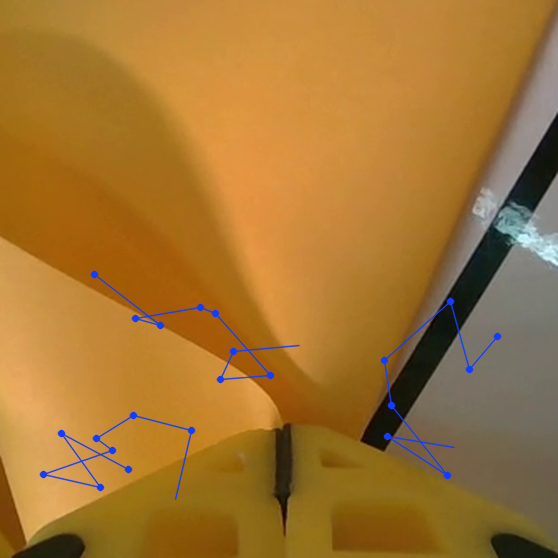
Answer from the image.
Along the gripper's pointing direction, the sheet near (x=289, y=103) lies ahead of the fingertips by 1 in.
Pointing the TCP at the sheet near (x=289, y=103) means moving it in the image up.
